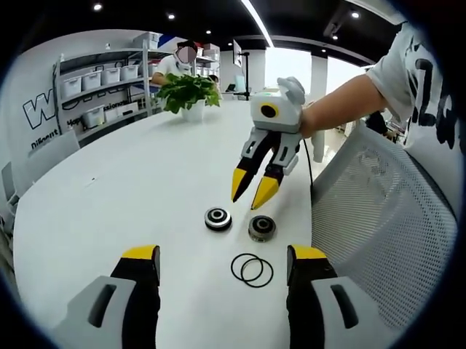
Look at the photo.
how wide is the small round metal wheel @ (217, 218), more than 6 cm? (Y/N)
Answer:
N.
